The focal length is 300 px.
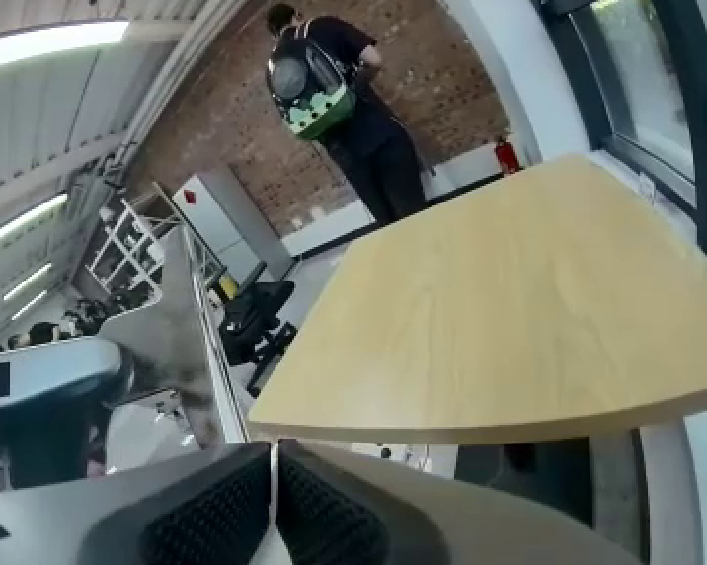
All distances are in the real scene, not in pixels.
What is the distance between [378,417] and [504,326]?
17.8 cm

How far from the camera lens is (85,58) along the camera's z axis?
1.555 m

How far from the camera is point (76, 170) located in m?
2.855

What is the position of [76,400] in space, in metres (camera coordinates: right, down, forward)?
(-0.134, 0.060, 0.100)

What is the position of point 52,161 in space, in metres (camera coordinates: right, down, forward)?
(-3.462, -1.550, 2.263)

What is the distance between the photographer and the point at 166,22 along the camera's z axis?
1923 mm

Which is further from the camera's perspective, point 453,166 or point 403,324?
point 453,166

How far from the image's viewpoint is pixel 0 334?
10.055 ft

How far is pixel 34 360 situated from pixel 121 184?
16.219 feet

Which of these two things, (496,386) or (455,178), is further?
(455,178)

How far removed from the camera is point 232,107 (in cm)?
273.0

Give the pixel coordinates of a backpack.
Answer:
[320, 85]

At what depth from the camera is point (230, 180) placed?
3.070 meters

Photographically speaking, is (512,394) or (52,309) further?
(52,309)

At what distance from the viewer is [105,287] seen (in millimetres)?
4461

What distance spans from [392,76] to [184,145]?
98.35 inches

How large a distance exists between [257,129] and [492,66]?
88.18 inches

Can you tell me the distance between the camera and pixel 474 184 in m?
2.617
